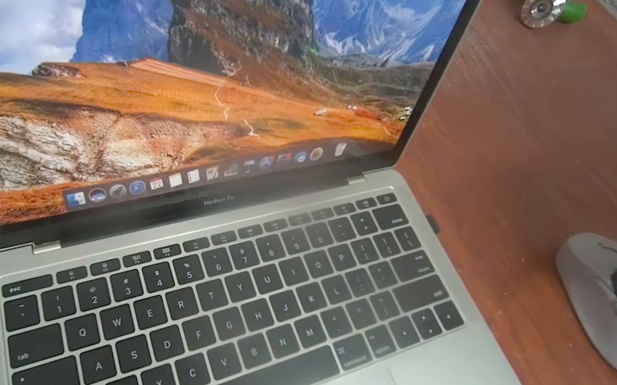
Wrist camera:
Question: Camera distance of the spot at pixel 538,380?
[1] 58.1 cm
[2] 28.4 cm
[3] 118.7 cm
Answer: 2

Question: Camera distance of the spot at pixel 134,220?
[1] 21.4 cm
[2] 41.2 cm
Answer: 1

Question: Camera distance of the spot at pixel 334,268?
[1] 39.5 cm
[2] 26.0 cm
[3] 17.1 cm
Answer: 2

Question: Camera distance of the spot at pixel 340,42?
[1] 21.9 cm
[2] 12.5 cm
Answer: 1

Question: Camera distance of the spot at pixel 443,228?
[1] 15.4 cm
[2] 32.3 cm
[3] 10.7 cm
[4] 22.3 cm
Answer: 2

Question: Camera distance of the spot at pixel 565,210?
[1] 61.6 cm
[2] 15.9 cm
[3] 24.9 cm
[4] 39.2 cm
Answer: 4

